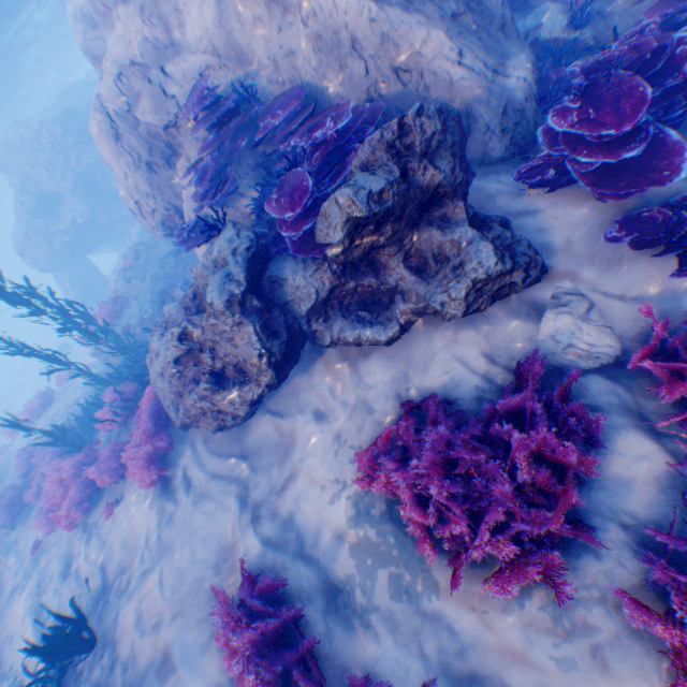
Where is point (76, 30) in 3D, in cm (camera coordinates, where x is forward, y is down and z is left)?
(1060, -966, 823)

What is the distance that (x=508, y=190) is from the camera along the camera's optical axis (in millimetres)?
4805

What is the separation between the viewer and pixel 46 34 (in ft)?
79.2

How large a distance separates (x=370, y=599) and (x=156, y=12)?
432 inches

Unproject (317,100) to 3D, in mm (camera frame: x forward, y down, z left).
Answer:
(5605, -3968, 429)

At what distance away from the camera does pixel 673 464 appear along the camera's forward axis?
326 cm

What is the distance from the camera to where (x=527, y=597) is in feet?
10.4

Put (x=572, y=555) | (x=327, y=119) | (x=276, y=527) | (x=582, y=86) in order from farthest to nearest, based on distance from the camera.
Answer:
(x=276, y=527) > (x=327, y=119) > (x=582, y=86) > (x=572, y=555)

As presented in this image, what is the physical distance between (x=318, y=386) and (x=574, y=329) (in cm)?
362

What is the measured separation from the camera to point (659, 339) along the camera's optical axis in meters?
3.54

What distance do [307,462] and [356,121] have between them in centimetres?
482

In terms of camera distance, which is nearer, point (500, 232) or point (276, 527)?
point (500, 232)

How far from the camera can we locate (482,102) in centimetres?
480

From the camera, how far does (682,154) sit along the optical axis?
3.60 meters

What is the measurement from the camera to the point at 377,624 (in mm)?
3627

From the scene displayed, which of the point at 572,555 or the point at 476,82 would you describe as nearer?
the point at 572,555

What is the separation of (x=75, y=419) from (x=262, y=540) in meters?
11.7

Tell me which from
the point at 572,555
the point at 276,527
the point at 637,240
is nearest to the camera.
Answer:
the point at 572,555

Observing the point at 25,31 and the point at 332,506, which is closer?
the point at 332,506

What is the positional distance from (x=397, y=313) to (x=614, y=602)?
353 centimetres

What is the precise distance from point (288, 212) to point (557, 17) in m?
6.09

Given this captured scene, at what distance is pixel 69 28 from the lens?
26750mm

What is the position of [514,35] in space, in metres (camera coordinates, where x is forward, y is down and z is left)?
(5.73, -5.13, -2.86)
